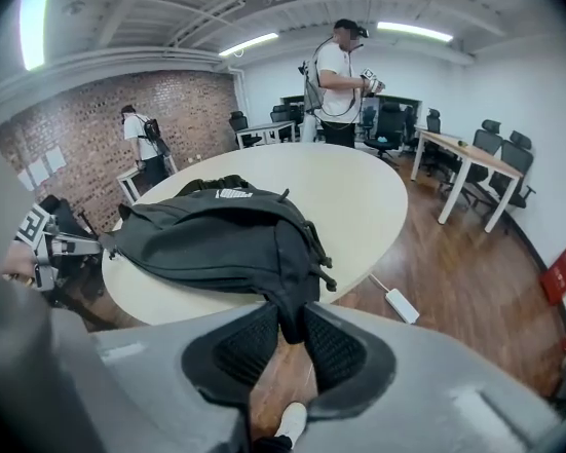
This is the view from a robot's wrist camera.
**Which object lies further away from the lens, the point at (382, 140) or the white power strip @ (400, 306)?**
The point at (382, 140)

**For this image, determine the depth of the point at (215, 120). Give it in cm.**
338 centimetres

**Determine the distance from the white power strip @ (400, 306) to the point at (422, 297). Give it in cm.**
21 centimetres

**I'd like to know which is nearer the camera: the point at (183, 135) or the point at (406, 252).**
The point at (406, 252)

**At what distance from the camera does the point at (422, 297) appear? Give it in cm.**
77 centimetres

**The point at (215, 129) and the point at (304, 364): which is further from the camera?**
The point at (215, 129)

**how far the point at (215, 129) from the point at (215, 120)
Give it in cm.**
25 centimetres

